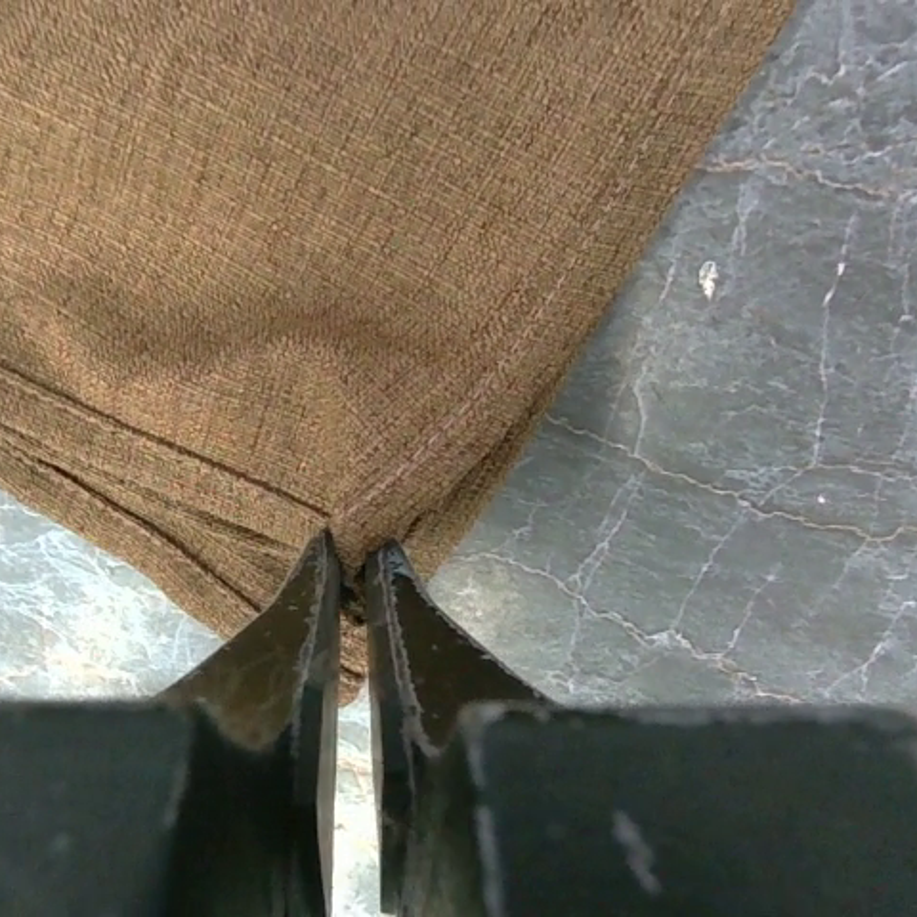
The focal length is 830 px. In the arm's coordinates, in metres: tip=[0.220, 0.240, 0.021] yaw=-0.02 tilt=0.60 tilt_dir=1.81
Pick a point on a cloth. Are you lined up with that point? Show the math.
Cloth: pixel (203, 249)
Going straight down, the gripper lands at: (368, 526)
Offset right in the image ≈ -0.029 m
Offset up in the image ≈ 0.052 m
Image right, in the arm's axes = (cos(yaw), sin(yaw)) = (cos(-0.02), sin(-0.02)) = (1.000, -0.020)
Image up, in the arm's axes = (-sin(yaw), cos(yaw)) = (0.020, 1.000)
Move = offset right * image right + offset up * image up = -0.029 * (1.000, -0.020) + 0.052 * (0.020, 1.000) = (-0.028, 0.053) m
Target = tip + move = (0.220, 0.240) + (-0.028, 0.053) = (0.192, 0.293) m
Distance to move = sqrt((-0.028)^2 + 0.053^2) = 0.060 m
Lined up (within 0.02 m)? 0.060 >= 0.02, so no
